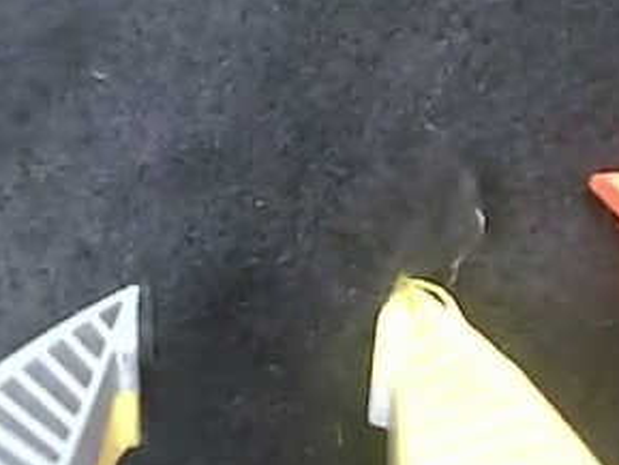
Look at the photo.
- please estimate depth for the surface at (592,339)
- It's about 141mm away.
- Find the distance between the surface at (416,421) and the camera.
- About 107mm.
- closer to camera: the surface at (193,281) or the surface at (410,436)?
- It looks like the surface at (410,436) is nearer.
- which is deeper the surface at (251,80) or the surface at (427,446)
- The surface at (251,80) is the farther one.
